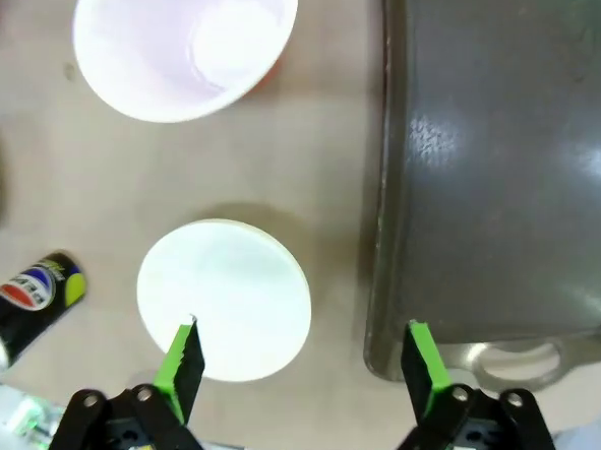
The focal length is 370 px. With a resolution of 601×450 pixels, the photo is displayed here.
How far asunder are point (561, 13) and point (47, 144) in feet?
1.359

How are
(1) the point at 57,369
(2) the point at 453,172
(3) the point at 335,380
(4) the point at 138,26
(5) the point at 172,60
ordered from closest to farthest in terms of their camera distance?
(4) the point at 138,26 → (5) the point at 172,60 → (2) the point at 453,172 → (3) the point at 335,380 → (1) the point at 57,369

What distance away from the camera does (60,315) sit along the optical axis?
240 mm

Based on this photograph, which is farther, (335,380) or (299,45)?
(335,380)

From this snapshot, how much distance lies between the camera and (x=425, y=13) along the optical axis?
0.665 ft

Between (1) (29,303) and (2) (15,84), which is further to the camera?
(2) (15,84)

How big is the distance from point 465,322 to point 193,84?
262mm

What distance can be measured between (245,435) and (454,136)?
318 mm

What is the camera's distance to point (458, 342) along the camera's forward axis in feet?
0.882

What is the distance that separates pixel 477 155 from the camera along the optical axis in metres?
0.226

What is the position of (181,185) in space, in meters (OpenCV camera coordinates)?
(-0.084, -0.028, 0.249)

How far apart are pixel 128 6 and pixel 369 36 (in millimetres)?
146

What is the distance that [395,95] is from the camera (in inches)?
8.41

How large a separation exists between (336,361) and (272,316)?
94mm

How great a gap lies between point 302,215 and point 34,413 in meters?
0.683

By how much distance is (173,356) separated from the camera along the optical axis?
0.121 m

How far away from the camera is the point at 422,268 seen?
252 millimetres

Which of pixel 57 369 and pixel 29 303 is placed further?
pixel 57 369

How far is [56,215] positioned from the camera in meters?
0.264

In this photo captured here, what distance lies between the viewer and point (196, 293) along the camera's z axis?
0.219 metres

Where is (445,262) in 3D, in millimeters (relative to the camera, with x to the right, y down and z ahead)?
(104, 27, 250)

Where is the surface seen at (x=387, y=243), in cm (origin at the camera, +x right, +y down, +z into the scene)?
(5.7, 1.2, 23.4)

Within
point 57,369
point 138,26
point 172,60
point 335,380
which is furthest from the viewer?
point 57,369
